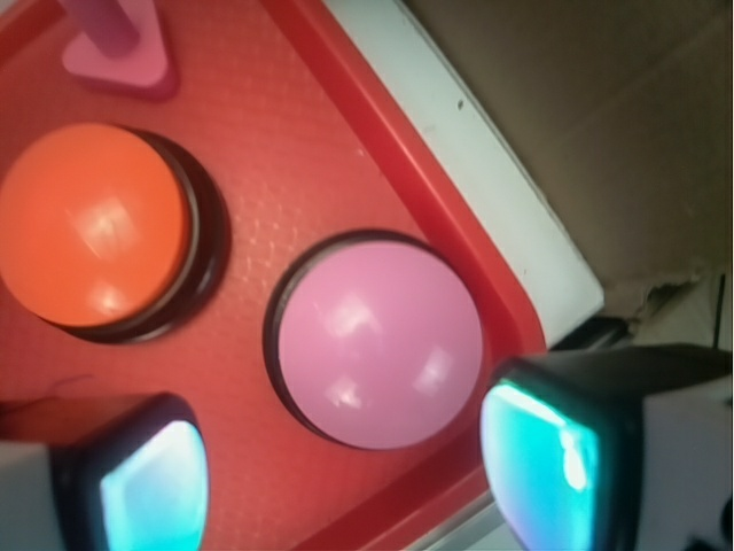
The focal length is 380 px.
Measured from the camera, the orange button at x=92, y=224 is 122 millimetres away.
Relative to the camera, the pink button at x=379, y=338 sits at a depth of 126 millimetres.
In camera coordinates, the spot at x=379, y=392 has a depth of 126 millimetres.
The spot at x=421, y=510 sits 145 millimetres from the camera.
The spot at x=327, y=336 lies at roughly 126 millimetres from the camera.
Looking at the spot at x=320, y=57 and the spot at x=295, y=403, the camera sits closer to the spot at x=295, y=403.
